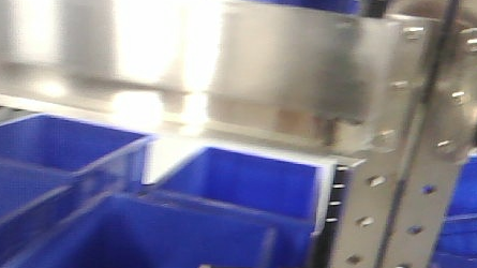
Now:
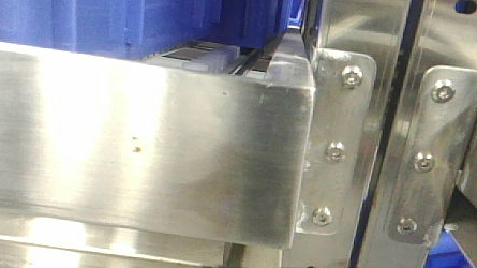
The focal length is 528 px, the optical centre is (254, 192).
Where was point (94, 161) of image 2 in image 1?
[262, 65]
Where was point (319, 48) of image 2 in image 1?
[387, 14]
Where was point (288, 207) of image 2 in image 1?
[373, 96]
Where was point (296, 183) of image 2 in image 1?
[378, 83]
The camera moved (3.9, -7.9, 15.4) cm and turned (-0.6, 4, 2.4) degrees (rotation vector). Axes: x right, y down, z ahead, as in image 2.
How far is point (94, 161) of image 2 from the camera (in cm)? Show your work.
Same point in image 1: (262, 65)
Lens distortion: small
Corrected for the turn = (262, 65) rotated by (0.6, -4, -2.4) degrees = (220, 59)
Disparity in x = 220 - 94 = 126 px
Pixels from centre = 220 - 254 = -34 px
Depth = (focal length × move right - pixels from centre × move ahead) / disparity = (528 × 3.9 - (-34) × 15.4) / 126 = (2059.2 - (-523.6)) / 126 = 2582.8 / 126 = 20.5 cm
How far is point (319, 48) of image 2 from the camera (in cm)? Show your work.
Same point in image 1: (387, 14)
Lens distortion: small
Corrected for the turn = (387, 14) rotated by (0.6, -4, -2.4) degrees = (341, 6)
Disparity in y = 6 - 48 = -42 px
Pixels from centre = 6 - 192 = -186 px
Depth = (focal length × move down - pixels from centre × move ahead) / disparity = (528 × (-7.9) - (-186) × 15.4) / (-42) = (-4171.2 - (-2864.4)) / (-42) = -1306.8 / (-42) = 31.1 cm
